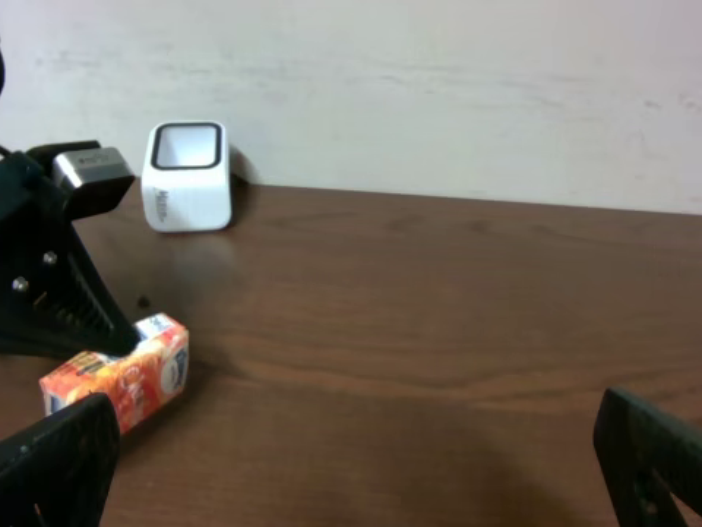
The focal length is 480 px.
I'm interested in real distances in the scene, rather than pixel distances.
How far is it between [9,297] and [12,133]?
0.536 meters

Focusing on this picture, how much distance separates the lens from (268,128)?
57.6 centimetres

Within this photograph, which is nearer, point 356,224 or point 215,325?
point 215,325

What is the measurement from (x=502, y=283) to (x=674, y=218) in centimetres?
28.7

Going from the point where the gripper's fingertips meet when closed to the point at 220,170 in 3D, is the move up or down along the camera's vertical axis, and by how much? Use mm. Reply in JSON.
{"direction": "up", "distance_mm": 130}

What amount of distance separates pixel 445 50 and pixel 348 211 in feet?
0.669

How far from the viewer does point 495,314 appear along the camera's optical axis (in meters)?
0.402

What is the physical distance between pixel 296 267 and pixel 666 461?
39.6cm

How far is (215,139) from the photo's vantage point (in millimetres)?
519

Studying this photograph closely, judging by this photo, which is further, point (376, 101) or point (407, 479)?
point (376, 101)

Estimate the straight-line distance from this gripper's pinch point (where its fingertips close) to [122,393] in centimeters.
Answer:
19.0

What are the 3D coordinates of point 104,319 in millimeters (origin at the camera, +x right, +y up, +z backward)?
(-126, -29, -241)

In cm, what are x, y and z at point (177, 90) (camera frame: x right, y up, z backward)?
(-20.8, 20.8, -56.5)

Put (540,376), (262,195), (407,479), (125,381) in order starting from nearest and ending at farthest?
(125,381)
(407,479)
(540,376)
(262,195)

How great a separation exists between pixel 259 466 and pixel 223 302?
166mm

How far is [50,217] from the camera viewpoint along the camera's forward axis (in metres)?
0.225

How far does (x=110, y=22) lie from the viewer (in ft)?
1.754

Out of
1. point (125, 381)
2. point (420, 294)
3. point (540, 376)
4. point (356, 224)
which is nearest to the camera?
point (125, 381)

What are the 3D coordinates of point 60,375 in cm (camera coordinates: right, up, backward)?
(-14.0, -5.4, -22.6)

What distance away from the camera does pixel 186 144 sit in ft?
1.684

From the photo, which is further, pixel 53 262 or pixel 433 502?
pixel 433 502

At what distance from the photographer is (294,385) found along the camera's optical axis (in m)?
0.327

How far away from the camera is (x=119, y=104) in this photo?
1.911ft

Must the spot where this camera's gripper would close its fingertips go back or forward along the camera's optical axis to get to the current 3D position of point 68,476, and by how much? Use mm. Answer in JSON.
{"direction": "back", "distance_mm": 20}

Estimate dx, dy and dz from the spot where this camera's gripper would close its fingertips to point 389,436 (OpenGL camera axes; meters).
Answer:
(0.024, -0.073, -0.199)

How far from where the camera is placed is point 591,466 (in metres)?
0.280

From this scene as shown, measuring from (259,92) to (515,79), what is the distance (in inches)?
11.40
